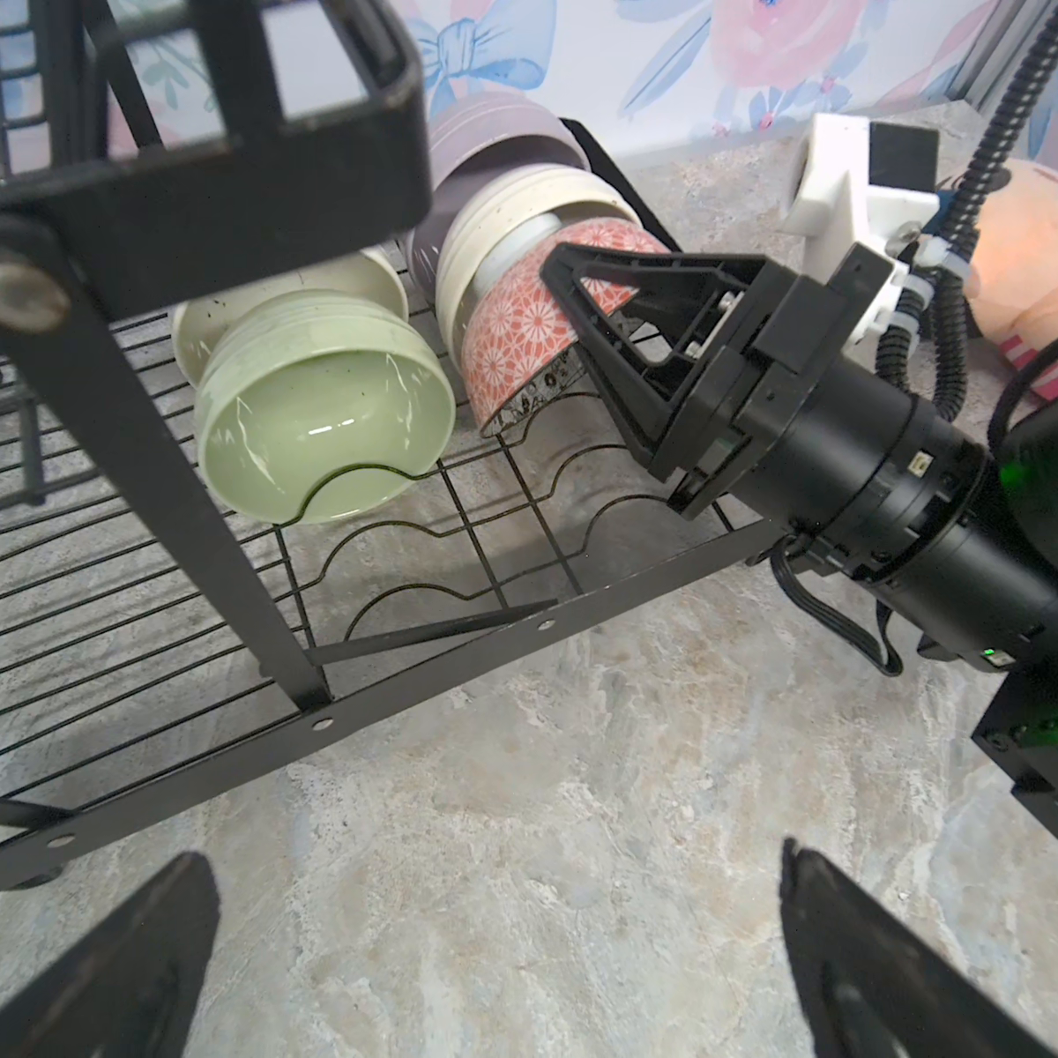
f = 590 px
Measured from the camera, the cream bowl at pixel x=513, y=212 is 0.261 m away.
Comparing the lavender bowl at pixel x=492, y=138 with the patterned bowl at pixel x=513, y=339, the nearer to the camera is the patterned bowl.
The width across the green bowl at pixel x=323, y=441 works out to 0.108 m.
